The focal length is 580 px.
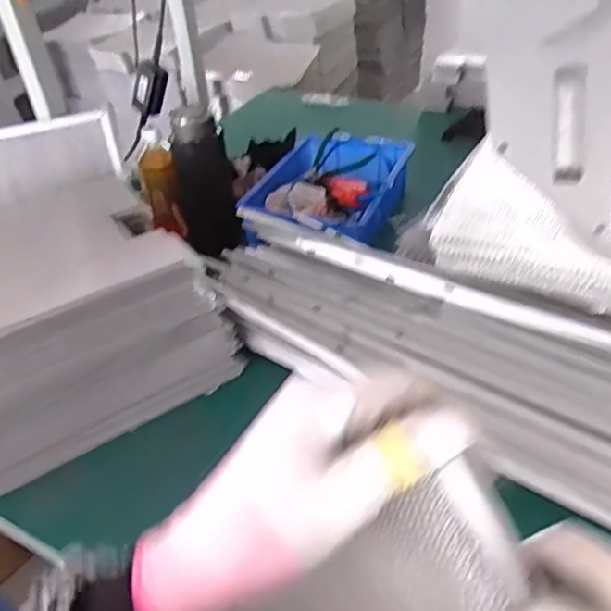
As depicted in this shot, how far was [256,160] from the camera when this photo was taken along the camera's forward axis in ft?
3.460

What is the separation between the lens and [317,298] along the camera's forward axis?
2.315ft

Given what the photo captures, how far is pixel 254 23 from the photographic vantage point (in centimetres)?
194.6

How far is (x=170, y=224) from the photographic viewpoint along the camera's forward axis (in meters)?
1.007

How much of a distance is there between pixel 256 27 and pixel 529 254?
1.702m

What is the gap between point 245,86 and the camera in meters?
1.955

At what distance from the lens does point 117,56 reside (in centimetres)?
247.1

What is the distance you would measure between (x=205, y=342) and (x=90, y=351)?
0.432ft

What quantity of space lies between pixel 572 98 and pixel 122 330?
1.570 ft

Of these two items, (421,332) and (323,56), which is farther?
(323,56)

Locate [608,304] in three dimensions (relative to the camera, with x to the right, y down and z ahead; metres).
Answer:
(0.278, -0.001, 0.529)

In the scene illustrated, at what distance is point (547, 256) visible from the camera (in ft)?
1.768

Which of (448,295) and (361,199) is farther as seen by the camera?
(361,199)

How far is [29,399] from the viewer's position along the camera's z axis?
58.9 cm

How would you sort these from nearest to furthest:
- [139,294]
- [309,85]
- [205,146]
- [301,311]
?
[139,294] → [301,311] → [205,146] → [309,85]

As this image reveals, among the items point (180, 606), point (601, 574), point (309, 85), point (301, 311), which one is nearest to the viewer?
point (601, 574)

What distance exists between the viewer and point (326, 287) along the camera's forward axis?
0.731 m

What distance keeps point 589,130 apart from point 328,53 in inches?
74.79

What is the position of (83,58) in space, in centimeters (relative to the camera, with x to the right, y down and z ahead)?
(-95.9, -106.8, 250.1)

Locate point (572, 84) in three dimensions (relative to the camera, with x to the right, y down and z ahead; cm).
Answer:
(13.5, -11.1, 29.2)

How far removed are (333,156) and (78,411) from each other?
0.677 m

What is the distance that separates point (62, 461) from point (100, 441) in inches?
1.74
